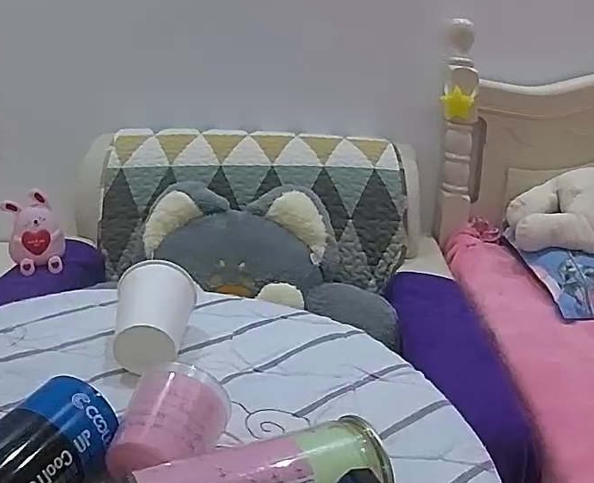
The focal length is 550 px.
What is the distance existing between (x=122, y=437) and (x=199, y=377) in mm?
60

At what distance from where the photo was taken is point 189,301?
470mm

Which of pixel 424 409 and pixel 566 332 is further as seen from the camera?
pixel 566 332

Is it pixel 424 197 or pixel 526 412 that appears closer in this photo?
pixel 526 412

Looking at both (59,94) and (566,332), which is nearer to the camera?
(566,332)

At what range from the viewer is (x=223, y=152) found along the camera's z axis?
119.2 cm

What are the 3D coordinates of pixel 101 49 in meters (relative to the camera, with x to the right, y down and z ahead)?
(-0.448, -0.487, 1.239)

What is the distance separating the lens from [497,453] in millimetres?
601

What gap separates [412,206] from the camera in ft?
3.828

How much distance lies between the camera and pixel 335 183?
3.796 ft

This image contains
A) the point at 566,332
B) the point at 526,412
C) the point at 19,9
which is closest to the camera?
the point at 526,412

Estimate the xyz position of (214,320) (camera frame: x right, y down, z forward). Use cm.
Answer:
(-7.9, 7.6, 52.1)

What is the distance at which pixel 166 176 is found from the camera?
1.157 m

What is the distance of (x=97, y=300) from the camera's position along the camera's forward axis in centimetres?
55.0

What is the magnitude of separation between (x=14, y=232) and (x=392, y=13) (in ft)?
3.121

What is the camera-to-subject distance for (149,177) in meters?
1.156

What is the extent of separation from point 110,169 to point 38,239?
0.864 ft

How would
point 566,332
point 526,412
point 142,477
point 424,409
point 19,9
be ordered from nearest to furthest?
point 142,477
point 424,409
point 526,412
point 566,332
point 19,9

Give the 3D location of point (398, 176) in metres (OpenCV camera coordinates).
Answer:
(0.222, -0.143, 1.173)

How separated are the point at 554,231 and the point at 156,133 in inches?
35.84

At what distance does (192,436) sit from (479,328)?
67.6 centimetres

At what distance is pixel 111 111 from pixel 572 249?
43.53 inches

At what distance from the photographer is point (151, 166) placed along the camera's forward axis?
1.167 meters
